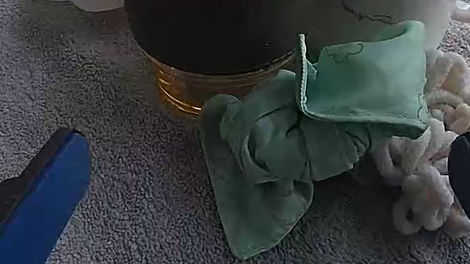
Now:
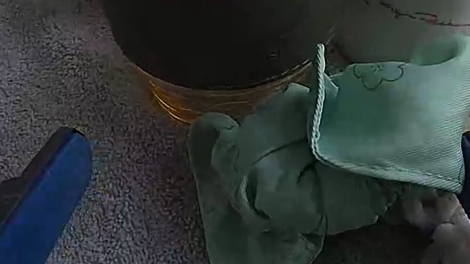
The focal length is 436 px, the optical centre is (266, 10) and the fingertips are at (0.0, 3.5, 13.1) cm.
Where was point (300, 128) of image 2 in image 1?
[289, 93]
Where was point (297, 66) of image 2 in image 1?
[283, 56]
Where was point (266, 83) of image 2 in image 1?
[260, 68]
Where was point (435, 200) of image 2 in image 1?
[401, 156]
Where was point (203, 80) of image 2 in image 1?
[211, 69]
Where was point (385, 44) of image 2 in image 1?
[352, 43]
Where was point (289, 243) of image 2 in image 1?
[285, 196]
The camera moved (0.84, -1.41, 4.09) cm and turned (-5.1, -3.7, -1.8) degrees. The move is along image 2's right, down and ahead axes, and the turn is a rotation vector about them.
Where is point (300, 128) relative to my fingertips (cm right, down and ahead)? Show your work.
Match in image 1: (289, 93)
Lens distortion: small
Without the rotation = (289, 93) rotated by (5.1, 3.7, 1.8) degrees = (315, 55)
Shift in y = 55 - 128 = -73 px
Pixels from centre = 55 - 10 = 45 px
Depth = (focal length * move down - pixels from centre * move ahead) / shift = (436 * (-1.41) - 45 * 4.09) / (-73) = (-614.76 - 184.05) / (-73) = -798.81 / (-73) = 10.9 cm
Right of the camera = (x - centre x) * depth / focal length = (300 - 266) * 10.9 / 436 = 0.9 cm
Down from the camera = (y - centre y) * depth / focal length = (128 - 10) * 10.9 / 436 = 3.0 cm
From the fingertips = (right, down, depth) - fingertips = (0.9, 3.0, 10.9) - (0.0, 3.5, 13.1) = (0.9, -0.5, -2.2) cm
Between the fingers? maybe
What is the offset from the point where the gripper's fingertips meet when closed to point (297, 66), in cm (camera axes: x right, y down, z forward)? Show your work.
Match in image 1: (283, 56)
Lens distortion: small
Without the rotation = (283, 56) rotated by (5.1, 3.7, 1.8) degrees = (310, 18)
Shift in y = 18 - 66 = -48 px
Pixels from centre = 18 - 10 = 8 px
Depth = (focal length * move down - pixels from centre * move ahead) / shift = (436 * (-1.41) - 8 * 4.09) / (-48) = (-614.76 - 32.72) / (-48) = -647.48 / (-48) = 13.5 cm
Right of the camera = (x - centre x) * depth / focal length = (297 - 266) * 13.5 / 436 = 1.0 cm
Down from the camera = (y - centre y) * depth / focal length = (66 - 10) * 13.5 / 436 = 1.7 cm
From the fingertips = (right, down, depth) - fingertips = (1.0, 1.7, 13.5) - (0.0, 3.5, 13.1) = (1.0, -1.8, 0.4) cm
Between the fingers? maybe
